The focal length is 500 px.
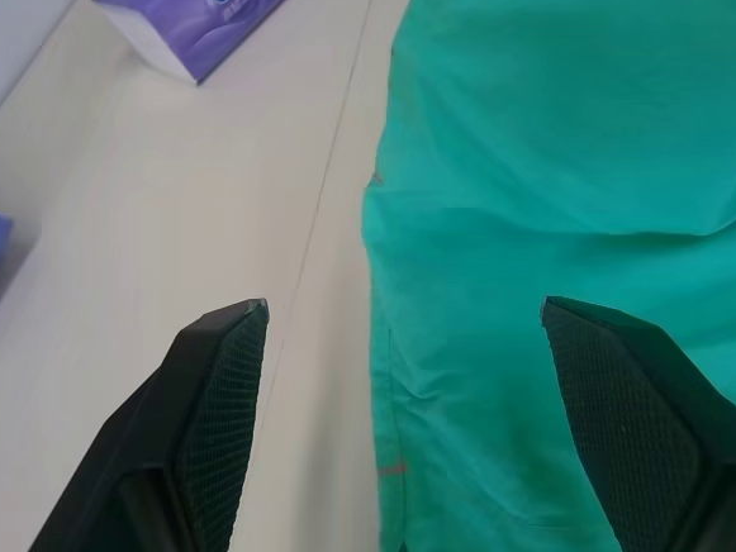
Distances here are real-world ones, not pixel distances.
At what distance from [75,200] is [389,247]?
235 millimetres

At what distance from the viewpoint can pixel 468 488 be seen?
0.149 metres

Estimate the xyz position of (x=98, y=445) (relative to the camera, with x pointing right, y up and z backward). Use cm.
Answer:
(-3.4, -2.2, -6.2)

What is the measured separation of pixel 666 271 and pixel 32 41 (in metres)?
0.598

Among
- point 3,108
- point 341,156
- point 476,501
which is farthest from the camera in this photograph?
point 3,108

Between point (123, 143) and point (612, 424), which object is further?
point (123, 143)

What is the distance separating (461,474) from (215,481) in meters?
0.100

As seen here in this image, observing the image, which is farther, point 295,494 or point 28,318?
point 28,318

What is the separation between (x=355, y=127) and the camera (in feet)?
0.852

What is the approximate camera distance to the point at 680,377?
0.068 metres

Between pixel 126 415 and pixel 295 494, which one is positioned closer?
pixel 126 415

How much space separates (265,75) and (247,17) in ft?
0.219

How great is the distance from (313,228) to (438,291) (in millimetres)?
73

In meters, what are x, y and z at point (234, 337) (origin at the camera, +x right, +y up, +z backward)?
(-0.022, -0.010, -0.082)

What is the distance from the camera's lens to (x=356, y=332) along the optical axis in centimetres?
19.2

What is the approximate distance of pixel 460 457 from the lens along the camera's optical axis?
15.3 cm

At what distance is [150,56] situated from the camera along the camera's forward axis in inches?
14.47

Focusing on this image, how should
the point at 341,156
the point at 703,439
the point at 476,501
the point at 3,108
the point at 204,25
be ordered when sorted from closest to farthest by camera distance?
the point at 703,439, the point at 476,501, the point at 341,156, the point at 204,25, the point at 3,108

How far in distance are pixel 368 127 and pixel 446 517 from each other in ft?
0.609

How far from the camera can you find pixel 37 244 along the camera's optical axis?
0.310 metres

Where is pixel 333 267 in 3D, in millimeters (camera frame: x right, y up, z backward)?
(-15, 4, -213)

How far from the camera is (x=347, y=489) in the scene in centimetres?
16.2

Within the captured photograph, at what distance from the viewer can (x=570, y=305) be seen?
0.097 meters
